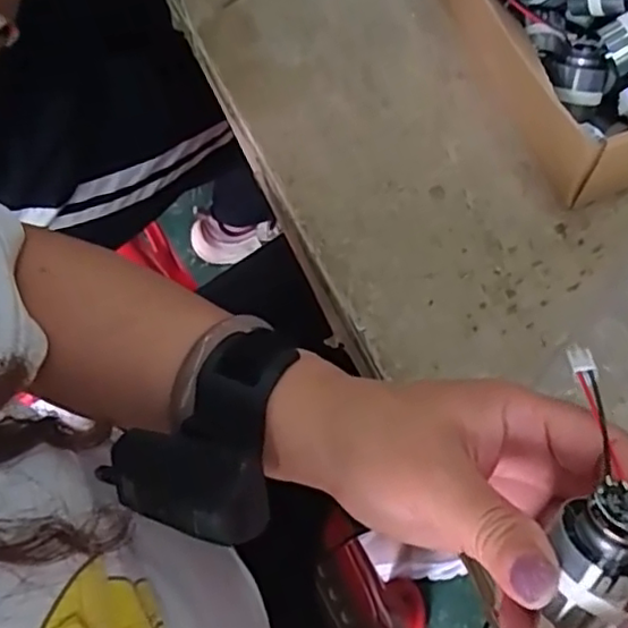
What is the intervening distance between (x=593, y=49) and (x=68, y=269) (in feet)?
0.952

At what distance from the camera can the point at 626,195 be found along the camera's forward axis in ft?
1.265

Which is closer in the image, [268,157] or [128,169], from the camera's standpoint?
[268,157]

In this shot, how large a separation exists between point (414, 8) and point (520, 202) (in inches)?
6.23

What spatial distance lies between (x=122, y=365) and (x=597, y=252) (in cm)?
26.0

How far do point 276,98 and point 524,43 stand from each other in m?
0.158

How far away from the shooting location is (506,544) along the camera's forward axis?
8.42 inches

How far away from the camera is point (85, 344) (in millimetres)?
329

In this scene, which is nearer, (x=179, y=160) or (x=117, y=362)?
(x=117, y=362)

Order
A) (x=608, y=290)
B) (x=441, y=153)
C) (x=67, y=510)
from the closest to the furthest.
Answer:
(x=67, y=510) → (x=608, y=290) → (x=441, y=153)

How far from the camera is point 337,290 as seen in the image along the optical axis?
1.259ft

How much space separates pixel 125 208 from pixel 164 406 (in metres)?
0.386

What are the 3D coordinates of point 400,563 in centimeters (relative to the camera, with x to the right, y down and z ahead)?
(10.1, 28.3, 80.9)

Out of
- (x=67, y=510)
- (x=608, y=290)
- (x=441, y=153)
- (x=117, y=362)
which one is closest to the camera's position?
(x=67, y=510)

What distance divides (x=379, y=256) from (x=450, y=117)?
103mm

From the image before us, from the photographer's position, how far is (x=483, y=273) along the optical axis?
1.242ft

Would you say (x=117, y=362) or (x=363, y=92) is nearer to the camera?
(x=117, y=362)

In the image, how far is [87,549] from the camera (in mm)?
246

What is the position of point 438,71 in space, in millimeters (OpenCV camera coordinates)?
(80, -157, 425)

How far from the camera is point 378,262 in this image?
38.5 centimetres

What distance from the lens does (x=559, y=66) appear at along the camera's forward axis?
1.134 ft

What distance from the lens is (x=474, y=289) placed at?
377mm

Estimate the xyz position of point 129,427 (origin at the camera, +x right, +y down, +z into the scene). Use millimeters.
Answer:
(-80, 48, 307)
